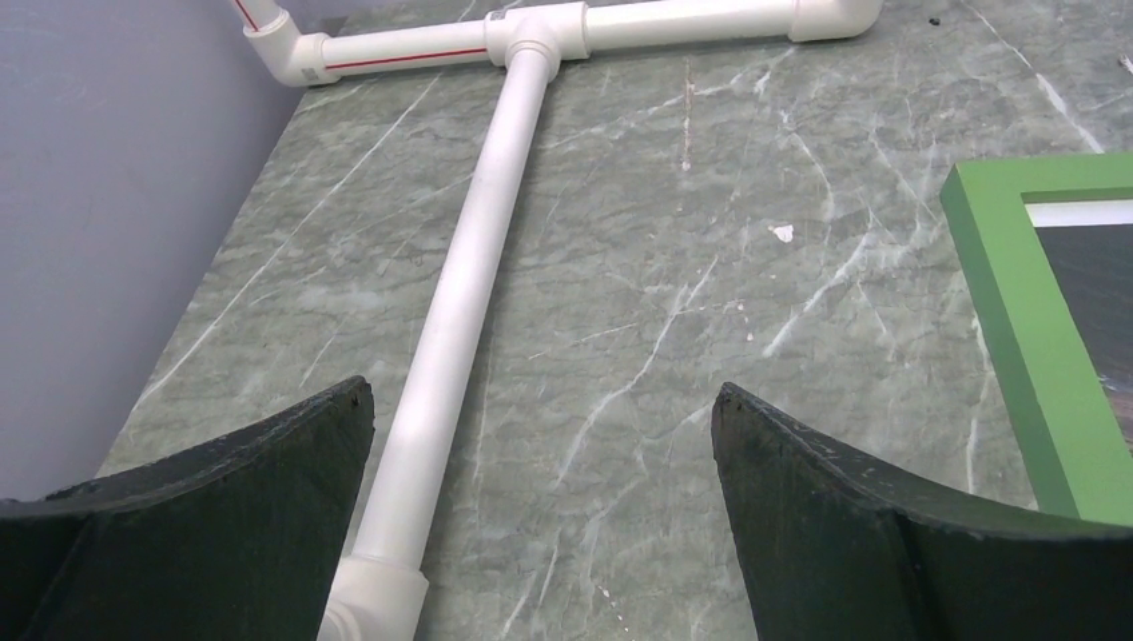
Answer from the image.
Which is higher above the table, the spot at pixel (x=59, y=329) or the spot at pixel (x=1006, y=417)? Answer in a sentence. The one that's higher is the spot at pixel (x=59, y=329).
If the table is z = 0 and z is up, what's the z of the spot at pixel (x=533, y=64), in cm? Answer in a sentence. Relative to the table, the height of the spot at pixel (x=533, y=64) is 2.4 cm.
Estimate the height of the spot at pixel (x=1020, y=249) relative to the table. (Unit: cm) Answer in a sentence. The spot at pixel (x=1020, y=249) is 1.9 cm above the table.
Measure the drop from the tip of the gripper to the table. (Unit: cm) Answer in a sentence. The fingertips are 9.2 cm off the table.
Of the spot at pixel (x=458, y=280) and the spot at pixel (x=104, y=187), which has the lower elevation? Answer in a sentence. The one that's lower is the spot at pixel (x=458, y=280).
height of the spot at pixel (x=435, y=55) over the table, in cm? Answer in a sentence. Measured up from the table, the spot at pixel (x=435, y=55) is at 1.7 cm.
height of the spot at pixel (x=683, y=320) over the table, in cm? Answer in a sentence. Relative to the table, the height of the spot at pixel (x=683, y=320) is 0.0 cm.
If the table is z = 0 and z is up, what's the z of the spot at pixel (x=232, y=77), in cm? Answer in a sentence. Measured up from the table, the spot at pixel (x=232, y=77) is at 3.4 cm.
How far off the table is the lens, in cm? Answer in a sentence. The lens's height over the table is 22.3 cm.
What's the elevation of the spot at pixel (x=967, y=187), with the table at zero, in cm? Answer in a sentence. Relative to the table, the height of the spot at pixel (x=967, y=187) is 1.9 cm.
